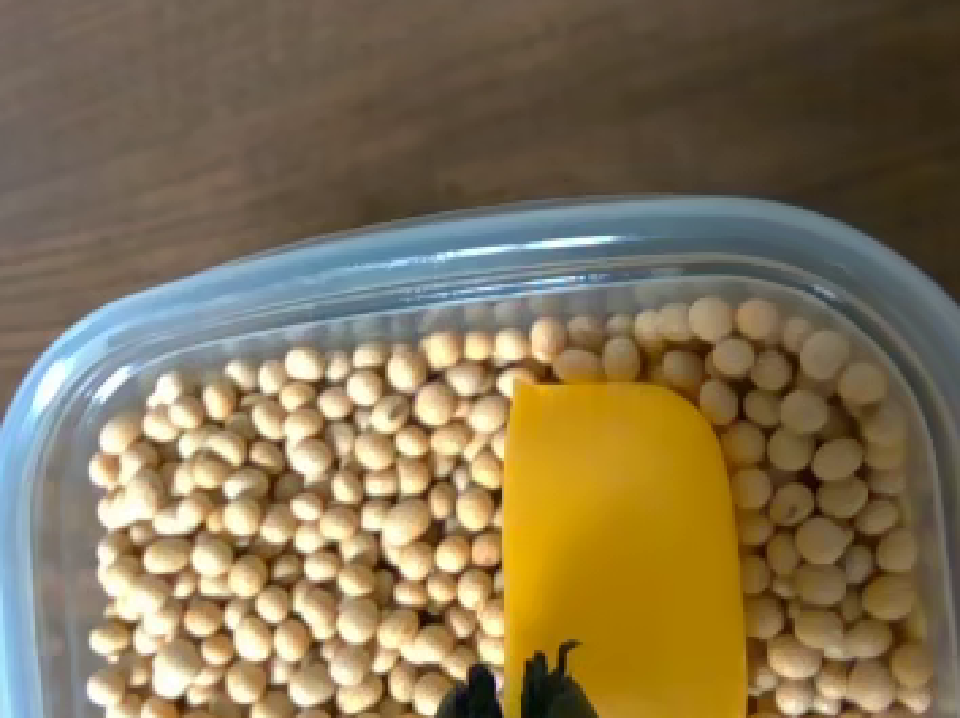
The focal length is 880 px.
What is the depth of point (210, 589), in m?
0.149
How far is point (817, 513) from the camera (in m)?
0.123
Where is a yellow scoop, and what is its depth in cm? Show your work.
Location: (622, 554)
Edge pixels: (506, 592), (739, 588)
Span in pixels = √((739 - 506)² + (592 - 588)²) = 233 px
Actual span ≈ 3.1 cm
Distance = focal length × actual span / span in pixels = 880 × 3.1 / 233 = 11.7 cm
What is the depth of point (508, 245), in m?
0.123
